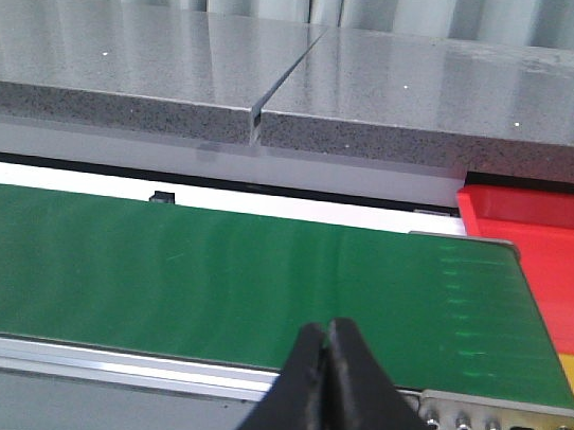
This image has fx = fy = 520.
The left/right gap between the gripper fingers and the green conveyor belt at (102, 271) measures 13.4 cm to the left.
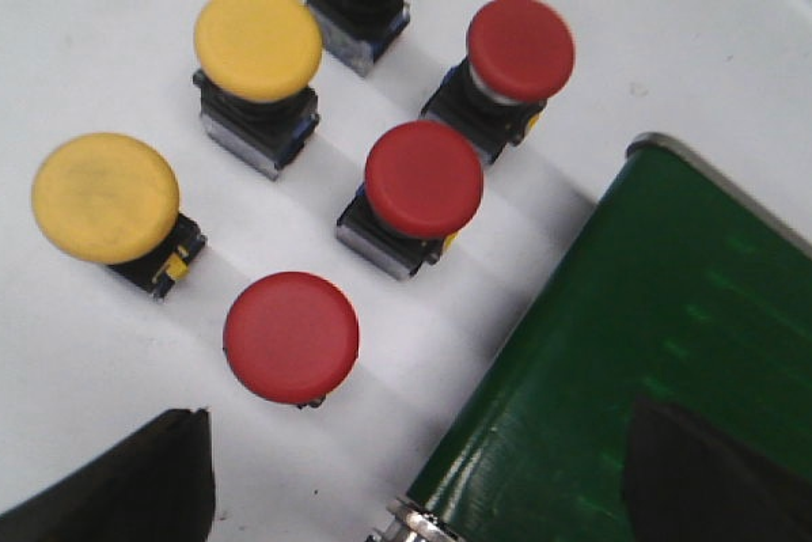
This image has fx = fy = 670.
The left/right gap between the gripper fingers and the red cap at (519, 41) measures 3.6 cm to the right.
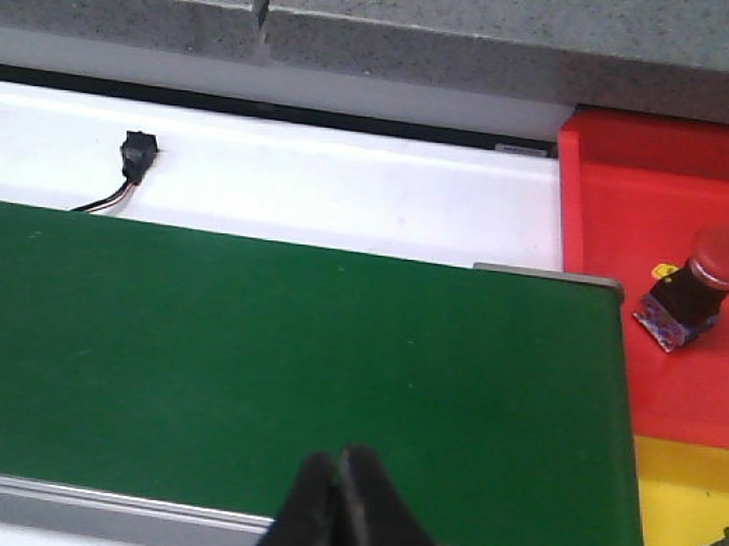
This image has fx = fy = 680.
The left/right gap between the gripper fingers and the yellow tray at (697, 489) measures 19.2 cm to the right.
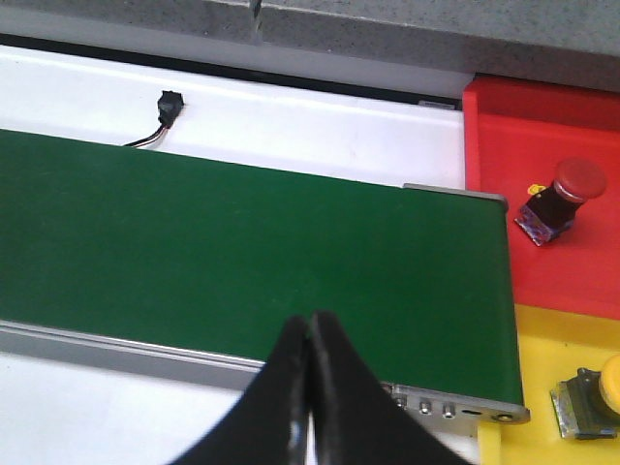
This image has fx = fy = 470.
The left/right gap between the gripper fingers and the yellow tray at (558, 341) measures 19.1 cm to the right.
